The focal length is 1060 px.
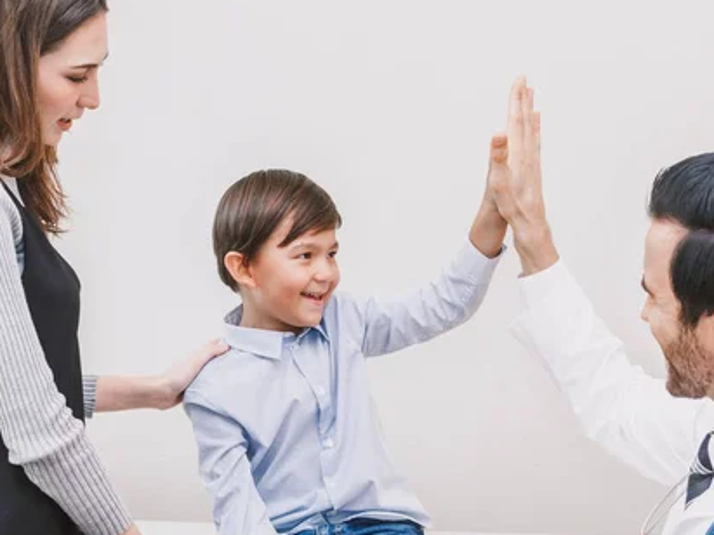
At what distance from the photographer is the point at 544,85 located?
2311 millimetres

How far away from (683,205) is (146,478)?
68.7 inches

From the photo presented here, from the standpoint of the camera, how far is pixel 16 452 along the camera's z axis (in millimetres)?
1268

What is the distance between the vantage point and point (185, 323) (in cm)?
253

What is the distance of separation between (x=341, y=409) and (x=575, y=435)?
2.46 feet

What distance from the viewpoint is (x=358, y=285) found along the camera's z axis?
242 centimetres

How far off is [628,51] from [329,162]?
2.29ft

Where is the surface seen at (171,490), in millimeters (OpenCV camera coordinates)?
(-460, 552, 2597)

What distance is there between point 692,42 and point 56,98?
144cm

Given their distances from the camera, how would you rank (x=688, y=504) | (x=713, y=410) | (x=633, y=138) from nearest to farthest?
1. (x=688, y=504)
2. (x=713, y=410)
3. (x=633, y=138)

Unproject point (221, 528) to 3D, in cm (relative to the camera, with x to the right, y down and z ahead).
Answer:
(-22, 43, 173)

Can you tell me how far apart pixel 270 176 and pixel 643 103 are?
2.93ft

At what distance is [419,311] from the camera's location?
1.90 meters

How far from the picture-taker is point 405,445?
2.45 metres

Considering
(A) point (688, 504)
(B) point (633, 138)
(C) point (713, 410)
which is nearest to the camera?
(A) point (688, 504)

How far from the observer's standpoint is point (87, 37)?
138cm

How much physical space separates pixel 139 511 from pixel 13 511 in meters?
1.37

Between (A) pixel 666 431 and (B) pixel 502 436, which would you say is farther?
(B) pixel 502 436

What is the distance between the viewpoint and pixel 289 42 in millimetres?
2437

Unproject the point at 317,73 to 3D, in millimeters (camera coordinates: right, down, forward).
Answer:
(-91, -442, 2421)

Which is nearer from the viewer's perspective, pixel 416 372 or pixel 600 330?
pixel 600 330

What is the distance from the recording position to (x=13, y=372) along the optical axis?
1250 millimetres

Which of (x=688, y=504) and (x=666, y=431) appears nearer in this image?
(x=688, y=504)
